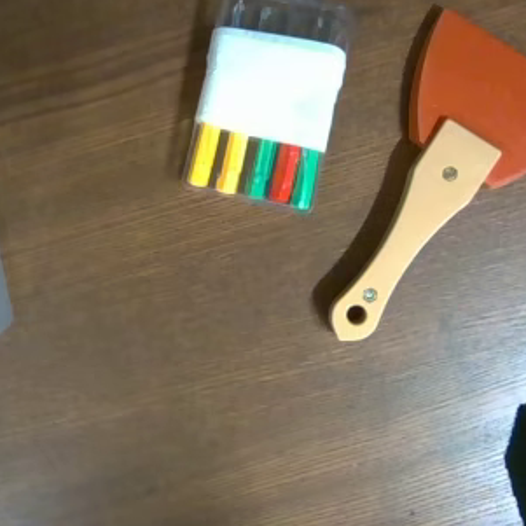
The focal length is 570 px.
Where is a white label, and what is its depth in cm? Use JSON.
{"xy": [275, 72], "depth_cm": 29.6}
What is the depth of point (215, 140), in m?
0.31
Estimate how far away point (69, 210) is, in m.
0.33
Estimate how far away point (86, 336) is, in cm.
33.3
